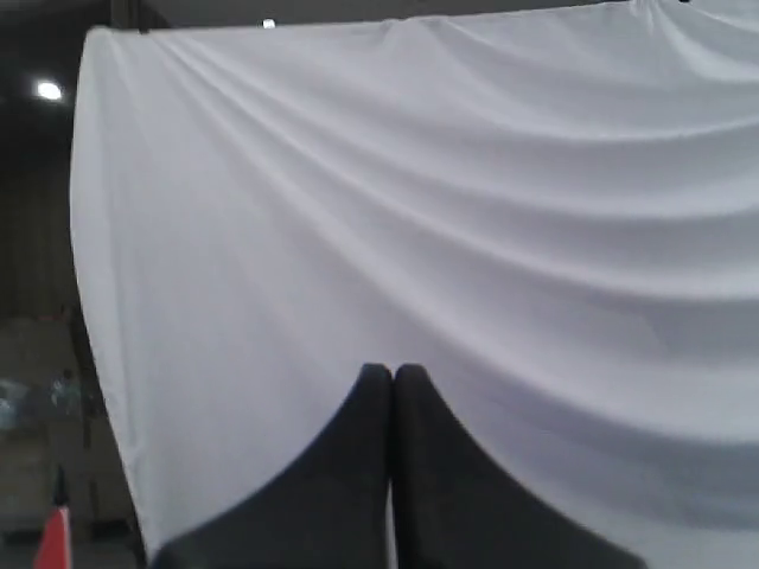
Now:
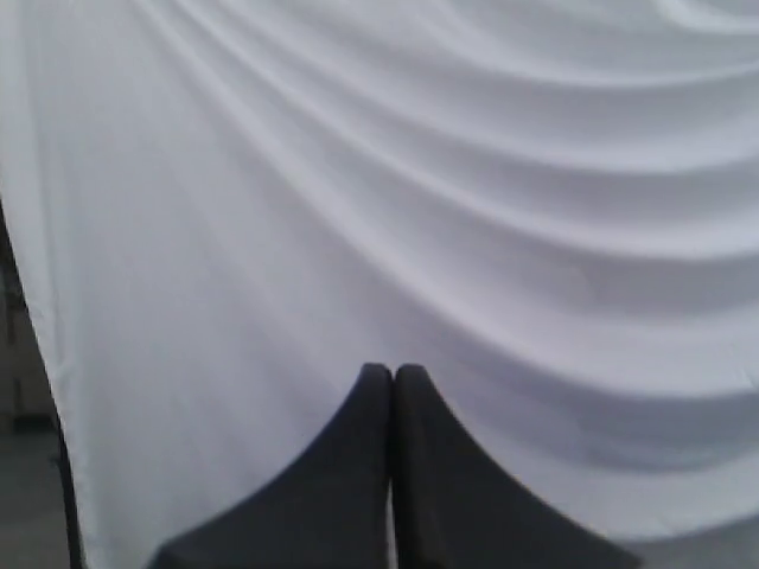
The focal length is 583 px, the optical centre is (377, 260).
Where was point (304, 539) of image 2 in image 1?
on the gripper
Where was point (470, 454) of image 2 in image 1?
on the gripper
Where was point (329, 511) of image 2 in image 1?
on the gripper
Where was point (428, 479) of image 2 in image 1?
on the gripper
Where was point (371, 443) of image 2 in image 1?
on the gripper
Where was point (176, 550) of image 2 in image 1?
on the gripper
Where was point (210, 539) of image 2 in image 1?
on the gripper
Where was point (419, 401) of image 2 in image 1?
on the gripper
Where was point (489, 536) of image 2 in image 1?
on the gripper
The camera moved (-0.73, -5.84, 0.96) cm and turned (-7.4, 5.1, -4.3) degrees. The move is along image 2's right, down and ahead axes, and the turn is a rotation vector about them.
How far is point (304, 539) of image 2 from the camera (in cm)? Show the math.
Same point in image 1: it moves with the camera, so can't triangulate
Depth by eye ≈ 5.8 cm
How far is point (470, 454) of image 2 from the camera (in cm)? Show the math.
Same point in image 1: it moves with the camera, so can't triangulate
Depth by eye ≈ 8.2 cm
